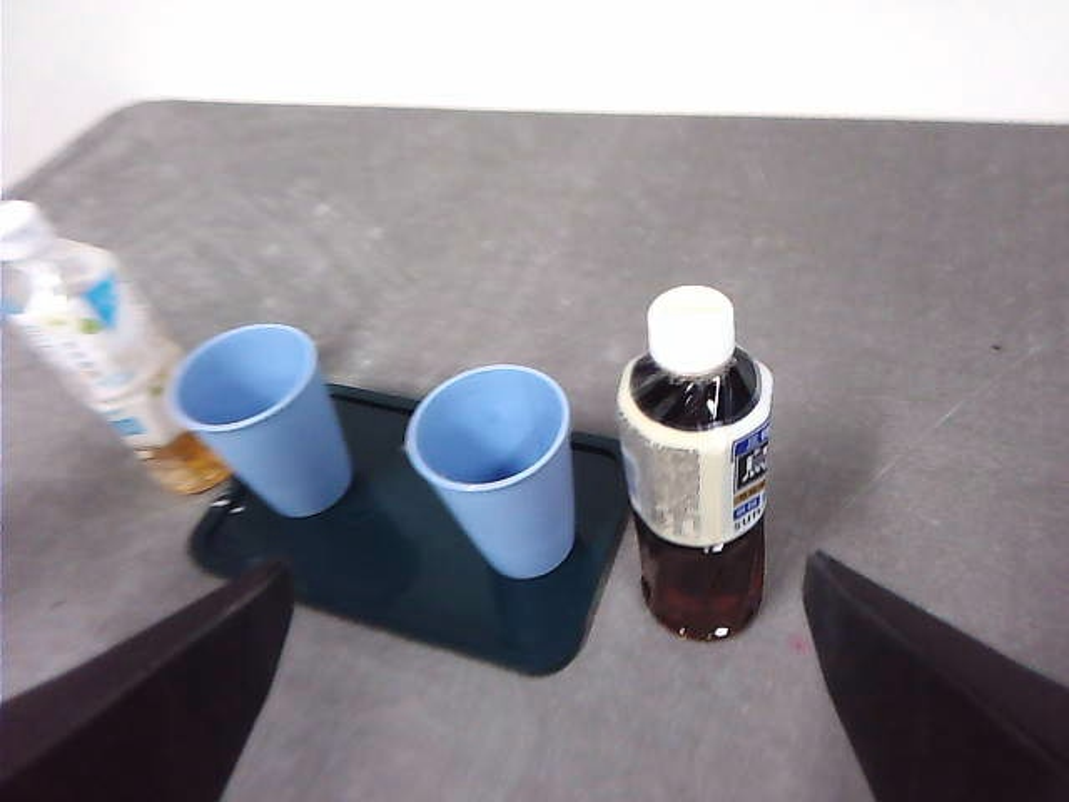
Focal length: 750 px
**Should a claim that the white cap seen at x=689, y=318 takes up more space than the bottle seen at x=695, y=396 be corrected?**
yes

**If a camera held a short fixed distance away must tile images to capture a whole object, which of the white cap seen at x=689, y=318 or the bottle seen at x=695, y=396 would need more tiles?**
the bottle

